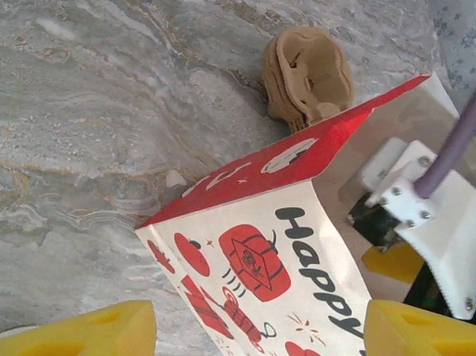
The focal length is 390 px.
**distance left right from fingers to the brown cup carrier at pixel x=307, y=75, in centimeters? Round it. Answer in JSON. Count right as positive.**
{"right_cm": 6}

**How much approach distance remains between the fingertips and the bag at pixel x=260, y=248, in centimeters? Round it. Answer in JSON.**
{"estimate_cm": 9}

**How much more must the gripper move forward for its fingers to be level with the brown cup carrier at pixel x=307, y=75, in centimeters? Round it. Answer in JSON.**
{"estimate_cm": 42}

